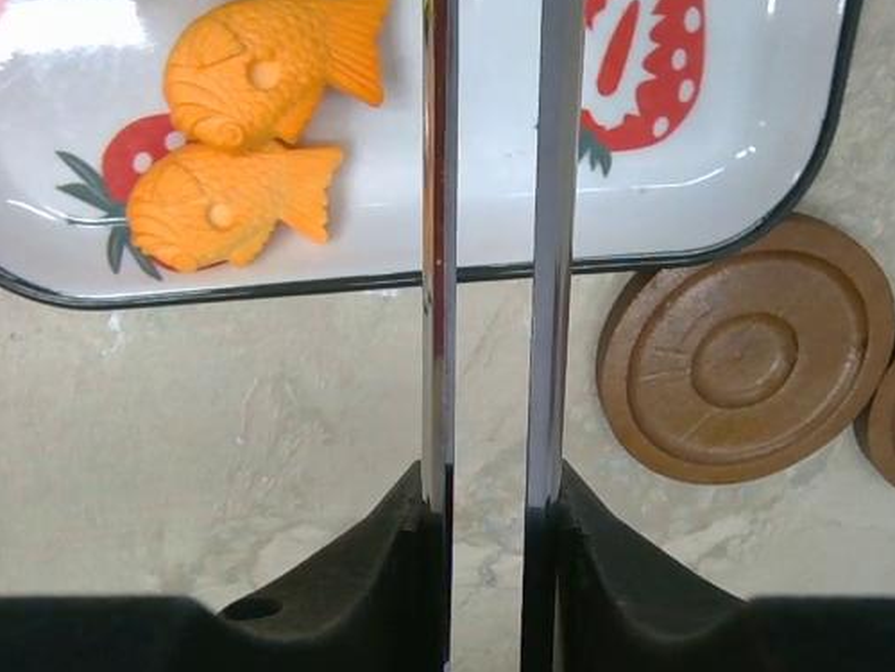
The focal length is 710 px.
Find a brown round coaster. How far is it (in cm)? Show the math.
Location: (740, 361)
Edge pixels: (605, 412), (892, 302)
Apparent span = √((892 − 605)² + (412 − 302)²) = 307 px
Physical span ≈ 10.9 cm
Depth = focal length × physical span / apparent span = 710 × 10.9 / 307 = 25.2 cm
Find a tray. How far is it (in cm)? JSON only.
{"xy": [36, 70], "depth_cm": 19.0}
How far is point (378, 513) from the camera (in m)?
0.111
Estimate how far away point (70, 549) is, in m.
0.283
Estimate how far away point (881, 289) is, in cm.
24.5
